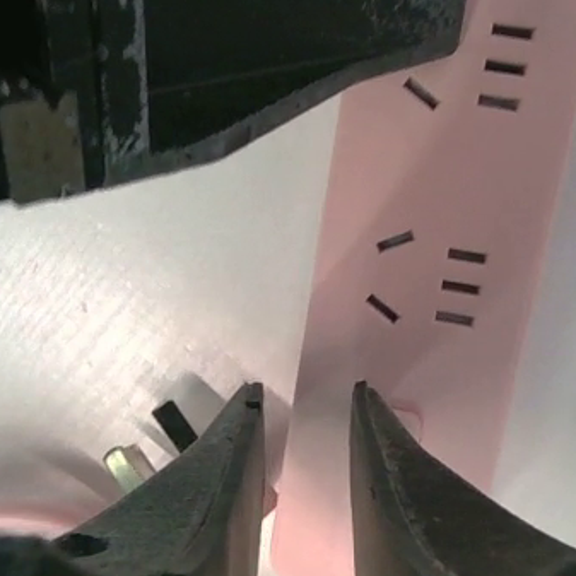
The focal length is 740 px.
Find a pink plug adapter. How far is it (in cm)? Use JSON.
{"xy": [452, 147], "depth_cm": 14.5}
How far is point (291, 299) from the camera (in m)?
0.179
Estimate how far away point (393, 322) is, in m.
0.156
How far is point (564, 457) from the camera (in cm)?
18.1
